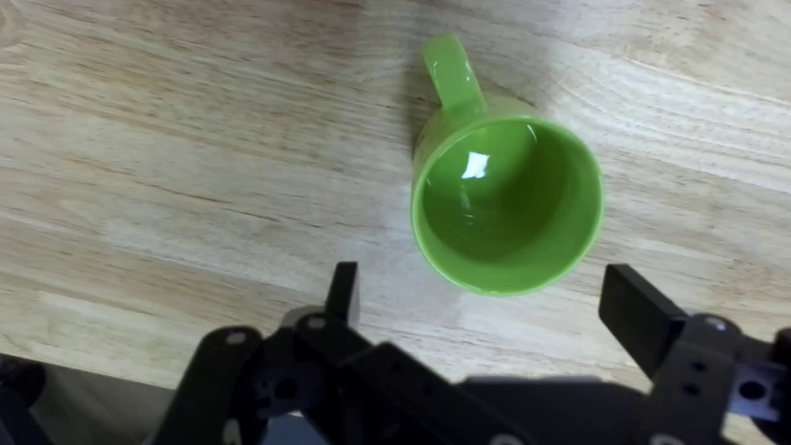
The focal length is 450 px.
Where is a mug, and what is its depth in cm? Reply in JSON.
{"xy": [506, 198], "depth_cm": 28.7}
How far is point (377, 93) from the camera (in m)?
0.276
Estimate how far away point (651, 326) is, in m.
0.130
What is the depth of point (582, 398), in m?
0.091
